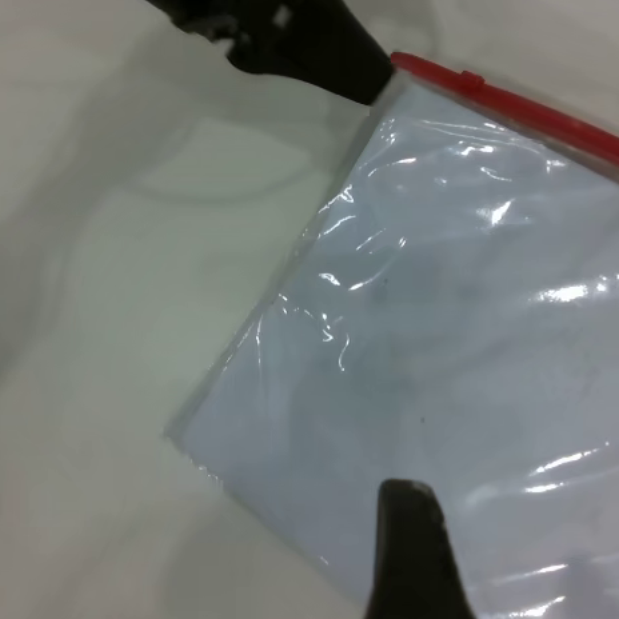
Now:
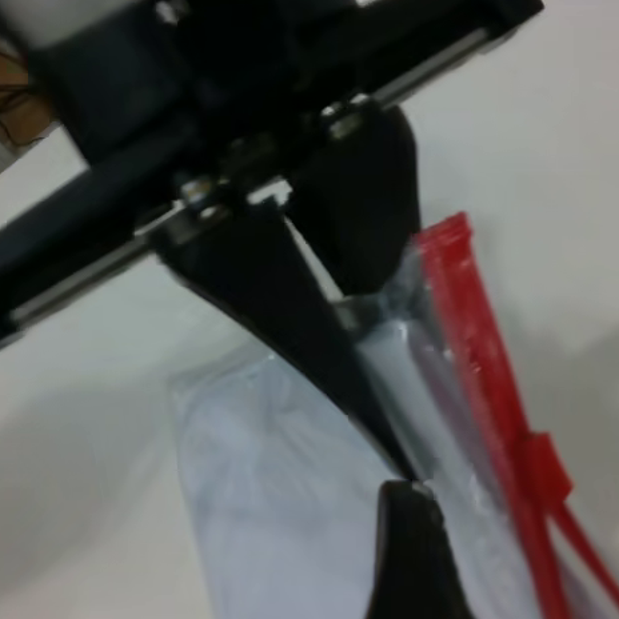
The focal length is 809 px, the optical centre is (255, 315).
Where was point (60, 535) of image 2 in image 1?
out of view
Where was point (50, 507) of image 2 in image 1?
out of view
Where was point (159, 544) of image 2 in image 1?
[85, 357]
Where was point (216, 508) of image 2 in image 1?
[125, 310]
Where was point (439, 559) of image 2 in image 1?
on the gripper
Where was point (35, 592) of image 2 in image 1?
out of view
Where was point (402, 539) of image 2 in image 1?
on the gripper
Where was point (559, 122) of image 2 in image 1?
out of view
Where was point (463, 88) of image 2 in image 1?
out of view
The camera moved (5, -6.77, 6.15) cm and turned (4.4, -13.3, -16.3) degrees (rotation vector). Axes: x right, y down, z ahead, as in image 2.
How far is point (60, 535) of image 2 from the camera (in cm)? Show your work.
In image 1: out of view, so can't triangulate
Depth by eye: about 44.0 cm
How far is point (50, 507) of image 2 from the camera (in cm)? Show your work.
In image 1: out of view, so can't triangulate
Depth by eye: about 45.5 cm
